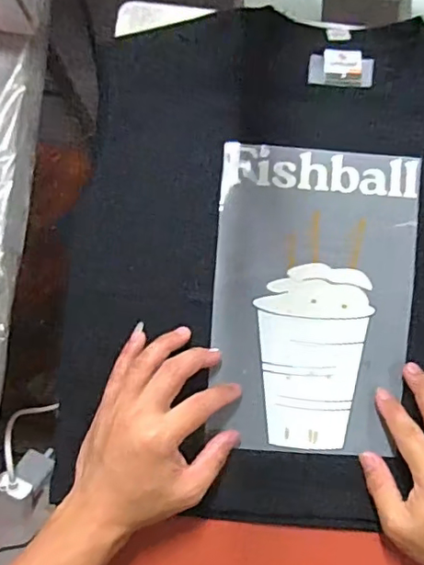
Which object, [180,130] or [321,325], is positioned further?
[180,130]

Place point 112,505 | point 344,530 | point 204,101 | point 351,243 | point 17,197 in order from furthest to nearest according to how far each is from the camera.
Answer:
1. point 17,197
2. point 204,101
3. point 351,243
4. point 344,530
5. point 112,505

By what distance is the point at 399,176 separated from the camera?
480mm

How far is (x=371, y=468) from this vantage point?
0.42 meters

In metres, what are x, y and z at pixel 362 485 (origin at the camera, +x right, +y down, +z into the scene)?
(0.123, 0.165, 0.420)

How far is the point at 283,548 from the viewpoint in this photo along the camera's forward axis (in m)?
0.43

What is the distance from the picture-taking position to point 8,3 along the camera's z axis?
637 millimetres

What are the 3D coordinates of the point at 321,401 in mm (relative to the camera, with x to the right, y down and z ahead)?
(91, 100, 443)

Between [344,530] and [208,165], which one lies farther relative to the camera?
[208,165]

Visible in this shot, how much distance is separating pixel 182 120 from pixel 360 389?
0.28 m

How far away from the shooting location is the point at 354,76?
51.3 centimetres

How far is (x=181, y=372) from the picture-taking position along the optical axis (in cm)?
42.0

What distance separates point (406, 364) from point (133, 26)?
0.38 m

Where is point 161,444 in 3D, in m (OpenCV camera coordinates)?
(-0.036, 0.115, 0.382)

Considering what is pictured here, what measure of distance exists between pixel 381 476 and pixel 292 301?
0.526 ft

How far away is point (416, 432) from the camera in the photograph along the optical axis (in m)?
0.41

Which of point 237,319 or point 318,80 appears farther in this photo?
point 318,80

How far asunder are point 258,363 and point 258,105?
229 millimetres

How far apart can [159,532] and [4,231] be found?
14.70 inches

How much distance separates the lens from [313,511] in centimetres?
42.6

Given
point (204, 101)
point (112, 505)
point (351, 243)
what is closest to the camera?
point (112, 505)

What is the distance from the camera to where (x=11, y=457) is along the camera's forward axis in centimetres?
65.4

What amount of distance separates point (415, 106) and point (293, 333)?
0.23 meters
